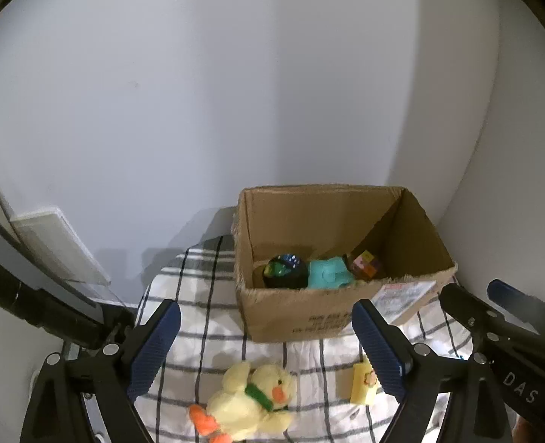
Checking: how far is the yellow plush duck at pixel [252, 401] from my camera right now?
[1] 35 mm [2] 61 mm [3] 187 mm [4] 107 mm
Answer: 3
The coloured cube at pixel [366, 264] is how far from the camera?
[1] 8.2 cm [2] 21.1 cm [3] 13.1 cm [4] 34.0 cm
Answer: 4
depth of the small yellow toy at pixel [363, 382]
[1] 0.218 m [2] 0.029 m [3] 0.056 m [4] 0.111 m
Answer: 1
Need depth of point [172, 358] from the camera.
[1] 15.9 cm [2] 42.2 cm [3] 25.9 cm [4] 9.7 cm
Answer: 3
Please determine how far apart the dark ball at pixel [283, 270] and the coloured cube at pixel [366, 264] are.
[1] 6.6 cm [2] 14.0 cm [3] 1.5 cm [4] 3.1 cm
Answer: 2
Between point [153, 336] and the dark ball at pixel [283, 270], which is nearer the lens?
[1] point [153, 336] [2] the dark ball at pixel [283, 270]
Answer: 1
